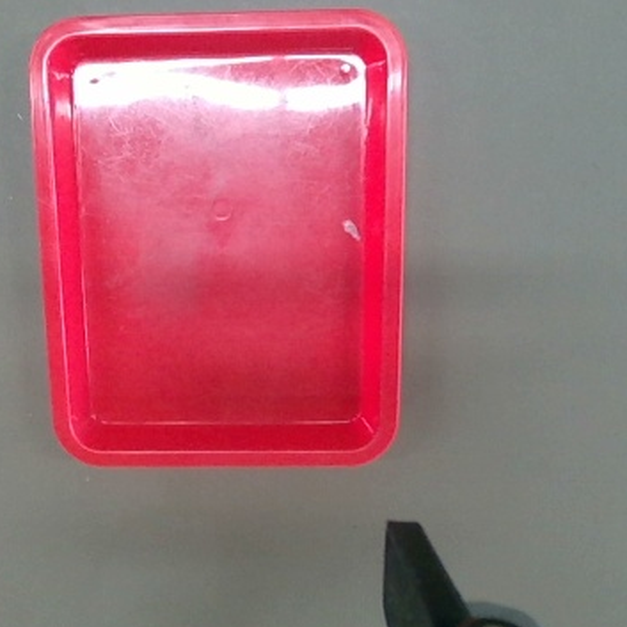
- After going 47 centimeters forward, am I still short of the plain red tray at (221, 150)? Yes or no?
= no
